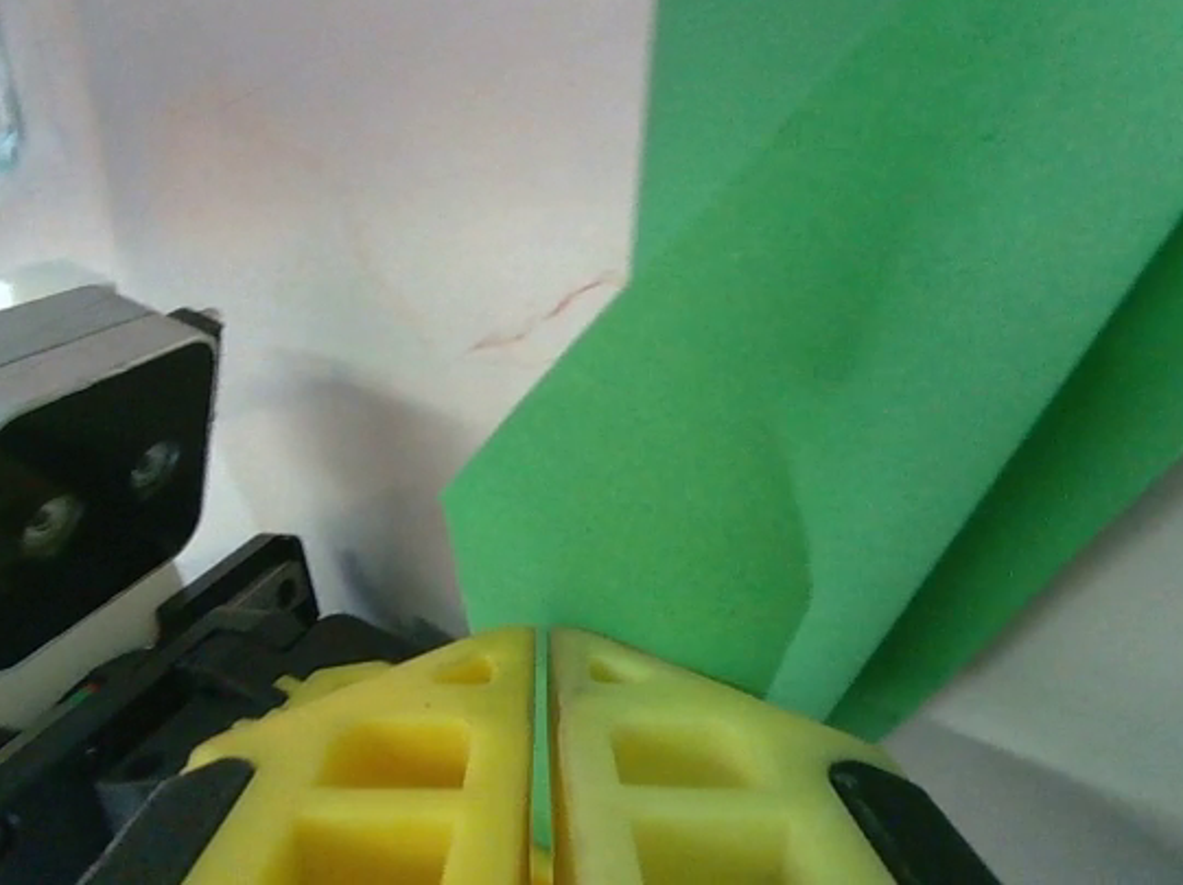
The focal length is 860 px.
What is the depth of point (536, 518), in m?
0.095
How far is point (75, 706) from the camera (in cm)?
13.8
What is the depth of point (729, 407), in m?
0.077
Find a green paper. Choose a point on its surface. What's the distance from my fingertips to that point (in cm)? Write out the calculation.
Where the fingertips would meet: pixel (541, 667), depth ≈ 9.4 cm
Green paper: pixel (731, 486), depth ≈ 7.8 cm
Ahead = object depth - fingertip depth = 7.8 - 9.4 = -1.6 cm
Right of the fingertips ≈ 1.7 cm
Down from the fingertips ≈ -2.2 cm
Distance = √(ahead² + right² + down²) = √((-1.6)² + 1.7² + (-2.2)²) = 3.2 cm
